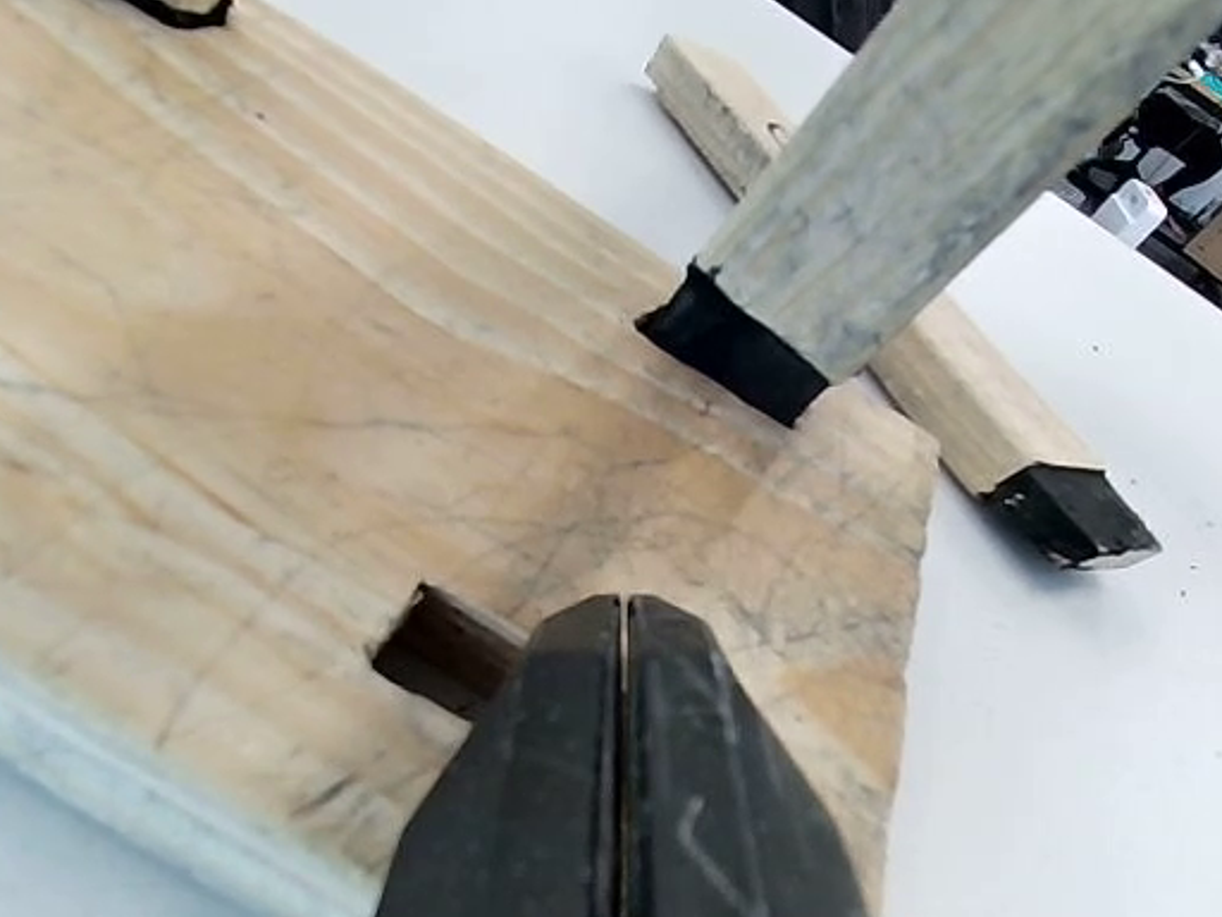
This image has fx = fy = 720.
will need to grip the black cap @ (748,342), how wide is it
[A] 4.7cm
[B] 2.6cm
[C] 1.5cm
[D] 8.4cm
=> C
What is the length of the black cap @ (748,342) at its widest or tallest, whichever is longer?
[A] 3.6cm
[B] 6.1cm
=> A
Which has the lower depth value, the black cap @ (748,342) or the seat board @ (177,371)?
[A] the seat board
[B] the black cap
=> A
